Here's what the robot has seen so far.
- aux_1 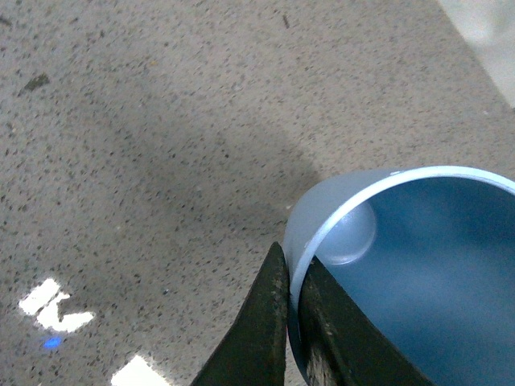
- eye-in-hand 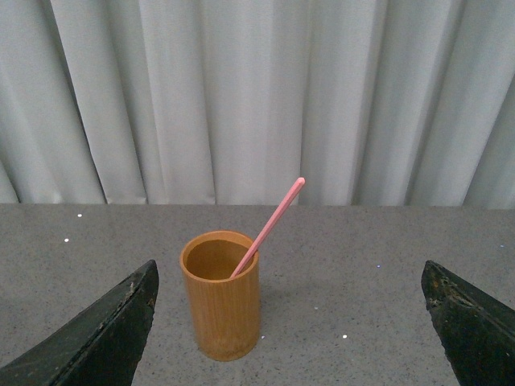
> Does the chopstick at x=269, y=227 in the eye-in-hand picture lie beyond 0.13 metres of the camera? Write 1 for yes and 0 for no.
1
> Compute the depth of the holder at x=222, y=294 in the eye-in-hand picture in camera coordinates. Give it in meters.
About 0.31 metres.
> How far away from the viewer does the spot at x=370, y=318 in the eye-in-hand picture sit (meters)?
About 0.41 metres.
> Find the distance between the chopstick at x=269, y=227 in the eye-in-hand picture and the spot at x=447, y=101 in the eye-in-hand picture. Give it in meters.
About 0.47 metres.
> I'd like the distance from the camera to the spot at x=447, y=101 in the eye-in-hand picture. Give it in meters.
About 0.58 metres.
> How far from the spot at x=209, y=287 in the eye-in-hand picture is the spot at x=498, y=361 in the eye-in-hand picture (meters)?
About 0.26 metres.
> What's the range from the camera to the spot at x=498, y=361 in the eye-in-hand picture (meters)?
About 0.07 metres.
